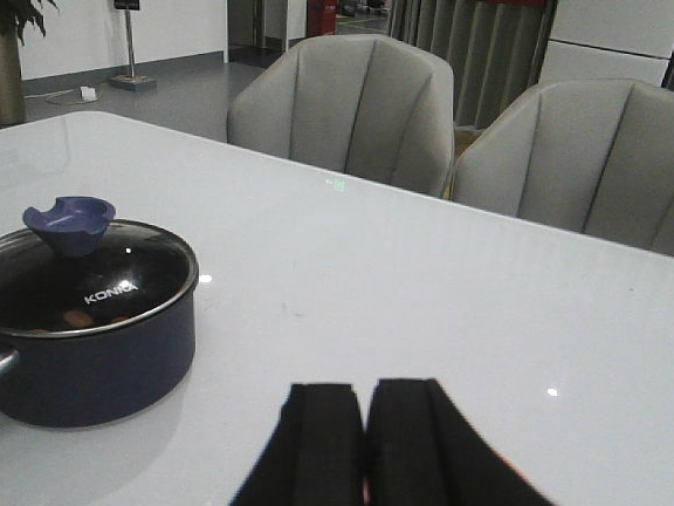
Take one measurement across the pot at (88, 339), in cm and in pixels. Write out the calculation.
Actual size ≈ 16.5 cm
Opposite edges: (89, 198), (89, 424)
Size in pixels = 424 - 198 = 226 px
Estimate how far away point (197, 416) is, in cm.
43.8
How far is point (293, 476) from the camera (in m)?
0.08
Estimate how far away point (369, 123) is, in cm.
116.6
